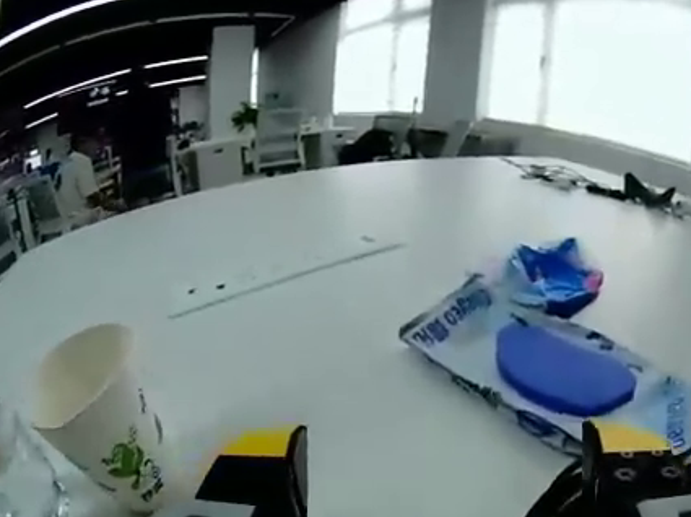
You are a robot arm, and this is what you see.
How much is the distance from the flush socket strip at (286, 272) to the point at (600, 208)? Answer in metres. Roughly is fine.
approximately 0.70 metres

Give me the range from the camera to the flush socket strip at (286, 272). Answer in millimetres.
approximately 372 millimetres

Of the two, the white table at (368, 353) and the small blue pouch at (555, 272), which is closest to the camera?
the white table

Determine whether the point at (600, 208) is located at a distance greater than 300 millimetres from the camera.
yes

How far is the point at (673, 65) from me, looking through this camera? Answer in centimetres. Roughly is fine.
approximately 109 centimetres

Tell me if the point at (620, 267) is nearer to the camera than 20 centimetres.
no

